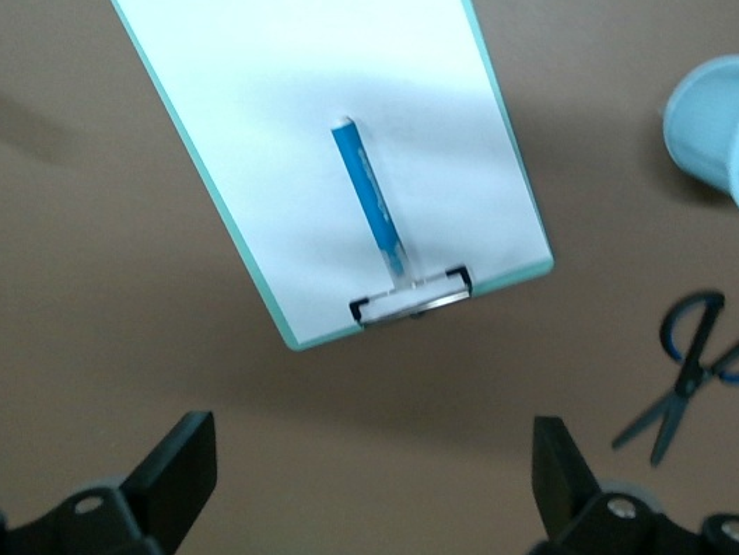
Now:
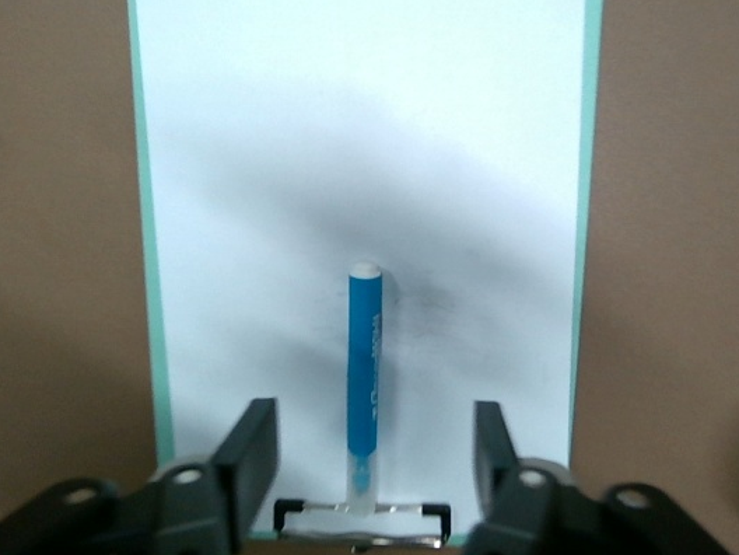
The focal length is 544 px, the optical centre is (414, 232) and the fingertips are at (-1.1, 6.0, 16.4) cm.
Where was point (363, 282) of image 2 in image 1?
[341, 130]
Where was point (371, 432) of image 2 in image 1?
[390, 229]
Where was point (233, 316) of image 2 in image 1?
[271, 190]
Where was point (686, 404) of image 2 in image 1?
[606, 132]
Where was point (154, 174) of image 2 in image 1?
[183, 117]
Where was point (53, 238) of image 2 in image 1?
[141, 185]
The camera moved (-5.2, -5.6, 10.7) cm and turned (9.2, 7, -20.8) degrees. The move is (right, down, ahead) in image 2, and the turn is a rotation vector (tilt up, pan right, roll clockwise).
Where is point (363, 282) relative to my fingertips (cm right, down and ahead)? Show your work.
In image 1: (341, 130)
Lens distortion: small
Without the rotation = (341, 130) rotated by (-9.2, -7, 20.8) degrees = (301, 184)
Parallax in y = 184 - 282 = -98 px
Pixels from centre = 184 - 232 = -48 px
Depth = (focal length * move down - pixels from centre * move ahead) / parallax = (544 * (-5.6) - (-48) * 10.7) / (-98) = (-3046.4 - (-513.6)) / (-98) = -2532.8 / (-98) = 25.8 cm
Right of the camera = (x - centre x) * depth / focal length = (363 - 414) * 25.8 / 544 = -2.4 cm
Down from the camera = (y - centre y) * depth / focal length = (282 - 232) * 25.8 / 544 = 2.4 cm
From the fingertips = (right, down, depth) - fingertips = (-2.4, 2.4, 25.8) - (-1.1, 6.0, 16.4) = (-1.3, -3.6, 9.4) cm
Would the fingertips close on that exact spot? no
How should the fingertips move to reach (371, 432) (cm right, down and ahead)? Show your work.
In image 1: (390, 229)
Lens distortion: small
Without the rotation = (390, 229) rotated by (-9.2, -7, 20.8) degrees = (310, 295)
Parallax in y = 295 - 432 = -137 px
Pixels from centre = 295 - 232 = 63 px
Depth = (focal length * move down - pixels from centre * move ahead) / parallax = (544 * (-5.6) - 63 * 10.7) / (-137) = (-3046.4 - 674.1) / (-137) = -3720.5 / (-137) = 27.2 cm
Right of the camera = (x - centre x) * depth / focal length = (371 - 414) * 27.2 / 544 = -2.1 cm
Down from the camera = (y - centre y) * depth / focal length = (432 - 232) * 27.2 / 544 = 10.0 cm
From the fingertips = (right, down, depth) - fingertips = (-2.1, 10.0, 27.2) - (-1.1, 6.0, 16.4) = (-1.0, 4.0, 10.8) cm
Would the fingertips close on that exact spot? no
